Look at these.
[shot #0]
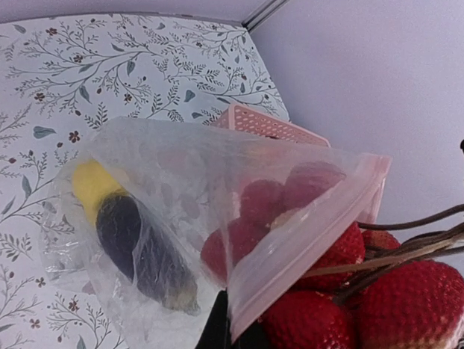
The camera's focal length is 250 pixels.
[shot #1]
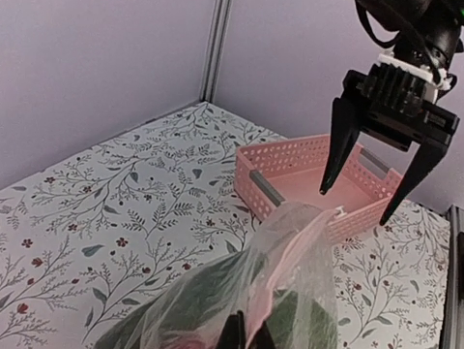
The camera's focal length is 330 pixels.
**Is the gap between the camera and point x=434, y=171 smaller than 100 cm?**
Yes.

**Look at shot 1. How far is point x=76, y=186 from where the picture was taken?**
About 52.0 cm from the camera.

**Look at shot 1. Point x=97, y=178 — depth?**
54.9 cm.

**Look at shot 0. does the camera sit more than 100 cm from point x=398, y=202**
No.

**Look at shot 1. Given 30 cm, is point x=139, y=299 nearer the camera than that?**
No.

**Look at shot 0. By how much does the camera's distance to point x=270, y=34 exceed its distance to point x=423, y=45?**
I'd say 24.9 cm.

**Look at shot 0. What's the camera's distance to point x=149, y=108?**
38.2 cm.

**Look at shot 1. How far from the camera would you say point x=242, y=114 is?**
Roughly 90.8 cm from the viewpoint.

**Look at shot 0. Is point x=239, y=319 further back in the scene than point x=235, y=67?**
No.

